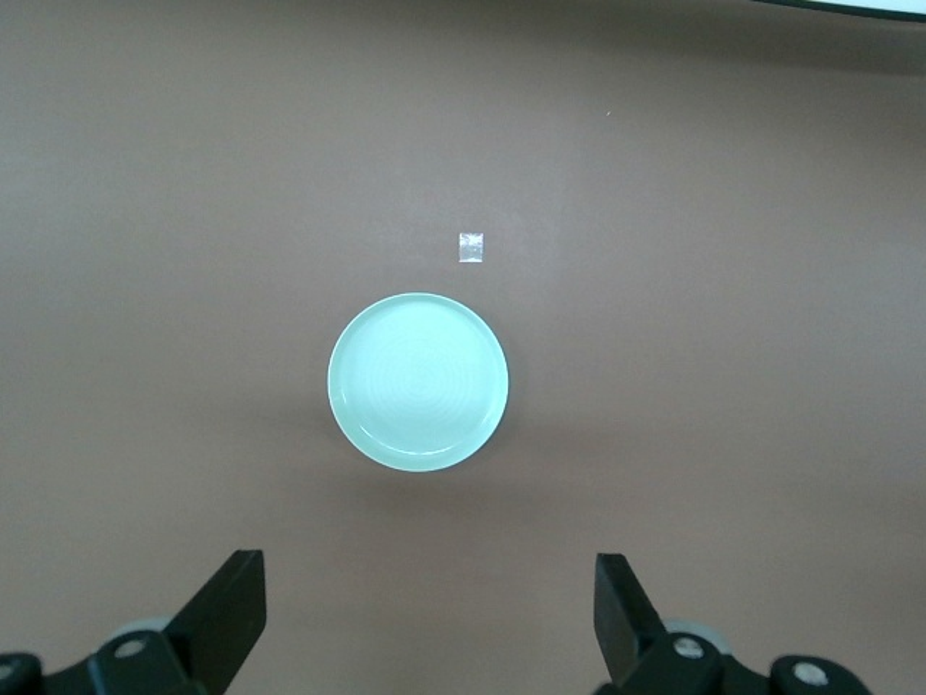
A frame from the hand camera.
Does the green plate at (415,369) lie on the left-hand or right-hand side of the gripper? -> left
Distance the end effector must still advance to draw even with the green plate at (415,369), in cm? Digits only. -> 42.5
